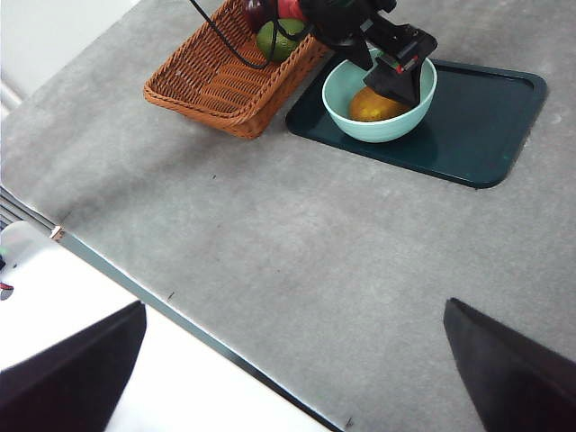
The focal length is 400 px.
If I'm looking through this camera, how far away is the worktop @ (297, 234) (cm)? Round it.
Depth: 43 centimetres.

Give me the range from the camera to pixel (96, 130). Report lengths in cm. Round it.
It's roughly 63 centimetres from the lens.

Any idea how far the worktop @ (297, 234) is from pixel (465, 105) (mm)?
I'd say 239 millimetres.

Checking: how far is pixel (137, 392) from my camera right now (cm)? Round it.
Depth: 38 centimetres.

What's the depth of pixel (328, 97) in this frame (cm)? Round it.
Somewhere near 44 centimetres.

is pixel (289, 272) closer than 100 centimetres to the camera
Yes

